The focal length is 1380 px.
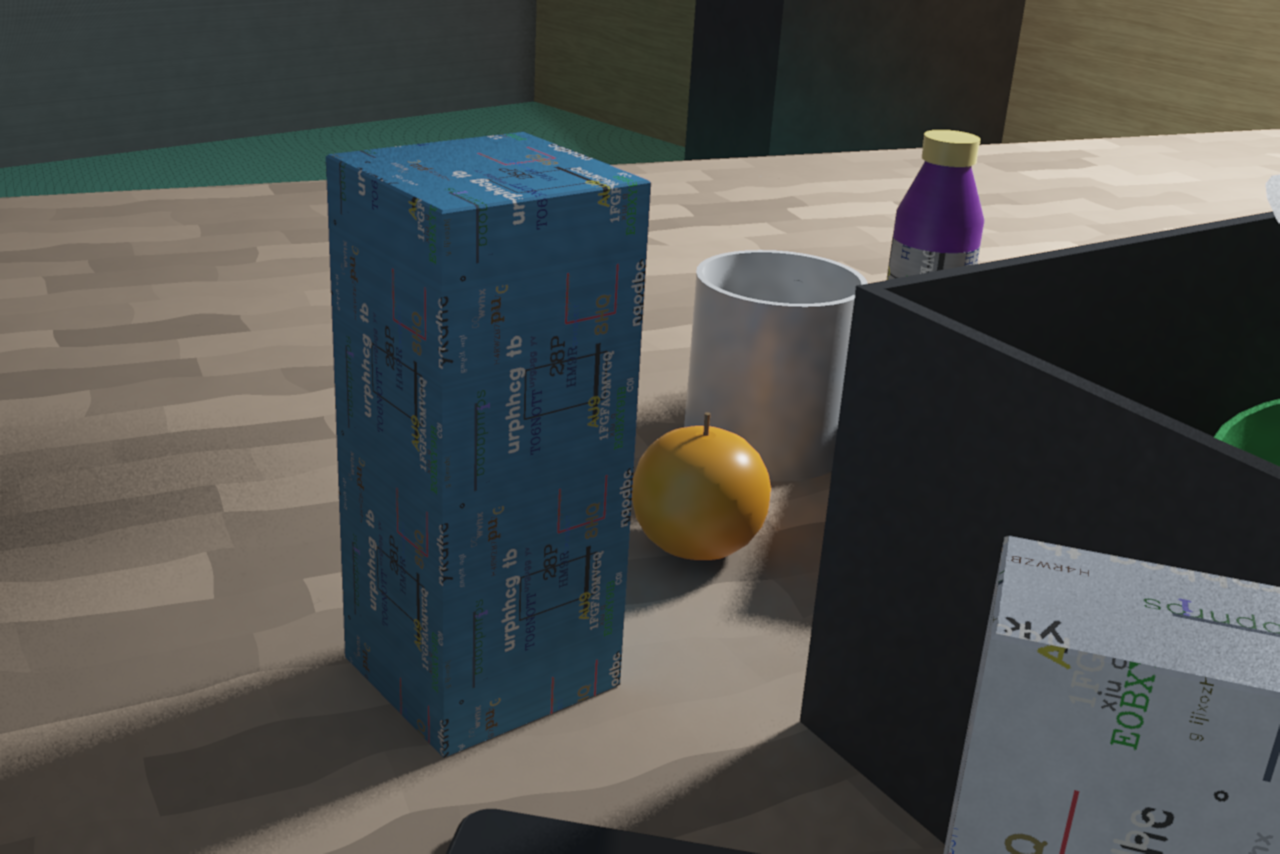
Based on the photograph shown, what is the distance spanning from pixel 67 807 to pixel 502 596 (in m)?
0.155

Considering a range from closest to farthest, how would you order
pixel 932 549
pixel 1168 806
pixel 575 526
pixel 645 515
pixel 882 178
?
pixel 1168 806
pixel 932 549
pixel 575 526
pixel 645 515
pixel 882 178

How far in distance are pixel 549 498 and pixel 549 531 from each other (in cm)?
1.3

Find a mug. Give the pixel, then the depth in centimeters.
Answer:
(772, 354), 66.0 centimeters

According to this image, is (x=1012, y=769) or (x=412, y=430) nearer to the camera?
(x=1012, y=769)

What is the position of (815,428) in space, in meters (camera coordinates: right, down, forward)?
(0.087, 0.001, 0.681)

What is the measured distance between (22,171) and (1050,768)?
12.450ft

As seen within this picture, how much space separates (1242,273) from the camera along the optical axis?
0.549 meters

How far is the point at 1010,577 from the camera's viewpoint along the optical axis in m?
0.251

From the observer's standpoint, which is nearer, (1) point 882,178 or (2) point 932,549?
(2) point 932,549

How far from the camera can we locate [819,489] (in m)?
0.683

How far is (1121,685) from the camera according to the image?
0.754 ft

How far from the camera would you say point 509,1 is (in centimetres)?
449.7

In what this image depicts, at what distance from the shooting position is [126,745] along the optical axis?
47.6 cm

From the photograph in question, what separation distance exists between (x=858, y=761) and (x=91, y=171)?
3557mm

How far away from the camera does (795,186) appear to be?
121.1 cm

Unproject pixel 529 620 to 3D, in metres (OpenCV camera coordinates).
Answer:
(-0.038, 0.067, 0.480)

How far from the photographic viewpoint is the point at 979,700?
9.40 inches
